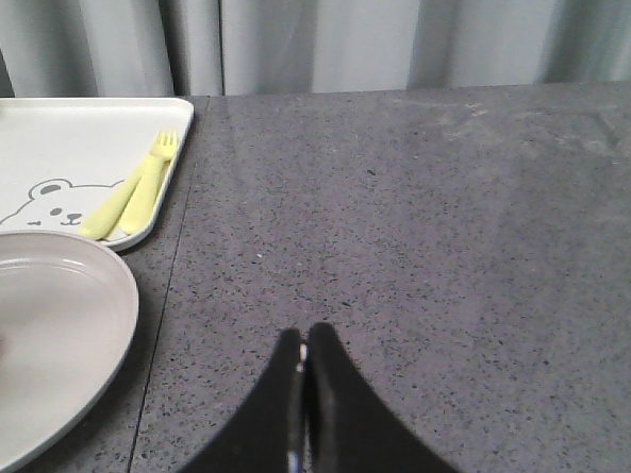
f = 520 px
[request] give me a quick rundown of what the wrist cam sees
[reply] A mostly empty grey speckled tabletop, with a pale round dish cut off at the lower left and a white tray holding yellow utensils at the upper left. The dark, blurry gripper is at the bottom centre. Light grey vertical panels or curtain show along the top.
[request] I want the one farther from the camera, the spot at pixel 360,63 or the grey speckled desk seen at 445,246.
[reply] The spot at pixel 360,63.
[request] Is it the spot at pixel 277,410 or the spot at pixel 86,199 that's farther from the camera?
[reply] The spot at pixel 86,199.
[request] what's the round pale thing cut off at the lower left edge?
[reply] It's a pale plate or shallow dish, only partly in view.
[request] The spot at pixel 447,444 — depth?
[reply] About 282 mm.
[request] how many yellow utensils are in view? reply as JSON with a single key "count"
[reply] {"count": 2}
